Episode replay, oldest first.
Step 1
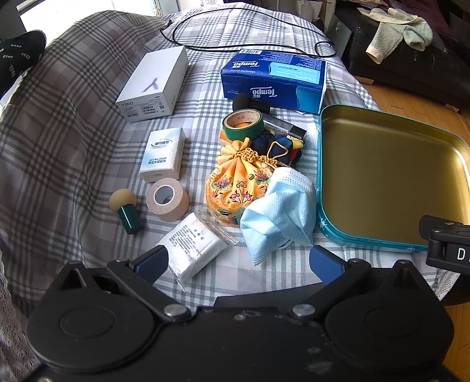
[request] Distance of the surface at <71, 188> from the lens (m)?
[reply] about 0.250 m
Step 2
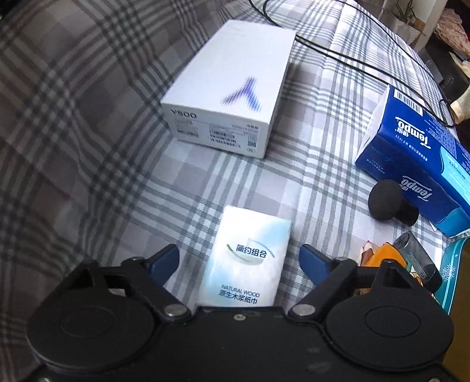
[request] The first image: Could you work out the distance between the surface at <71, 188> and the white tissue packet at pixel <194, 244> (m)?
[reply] about 0.210 m
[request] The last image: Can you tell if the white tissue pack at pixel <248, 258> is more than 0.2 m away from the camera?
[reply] no
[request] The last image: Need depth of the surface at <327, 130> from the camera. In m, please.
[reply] about 0.216 m
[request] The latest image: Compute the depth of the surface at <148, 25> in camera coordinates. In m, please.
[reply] about 0.153 m
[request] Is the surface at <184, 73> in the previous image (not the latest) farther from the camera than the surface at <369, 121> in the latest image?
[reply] yes
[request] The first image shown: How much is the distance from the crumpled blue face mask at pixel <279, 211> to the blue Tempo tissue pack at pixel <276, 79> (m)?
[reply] about 0.206 m
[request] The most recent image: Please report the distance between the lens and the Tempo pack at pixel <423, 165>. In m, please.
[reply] about 0.140 m
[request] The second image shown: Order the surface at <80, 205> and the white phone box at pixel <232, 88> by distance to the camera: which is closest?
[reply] the surface at <80, 205>
